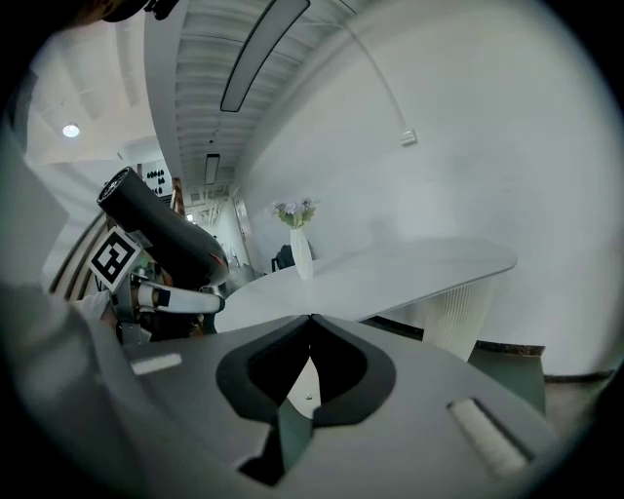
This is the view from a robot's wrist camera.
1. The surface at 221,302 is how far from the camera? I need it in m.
0.179 m
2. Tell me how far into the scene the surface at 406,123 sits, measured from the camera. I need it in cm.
60.2 cm
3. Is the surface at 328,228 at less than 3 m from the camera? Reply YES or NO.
YES
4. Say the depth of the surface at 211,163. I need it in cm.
190.6 cm
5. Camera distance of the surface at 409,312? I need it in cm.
90.4 cm
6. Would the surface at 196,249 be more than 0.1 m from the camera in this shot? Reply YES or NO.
YES
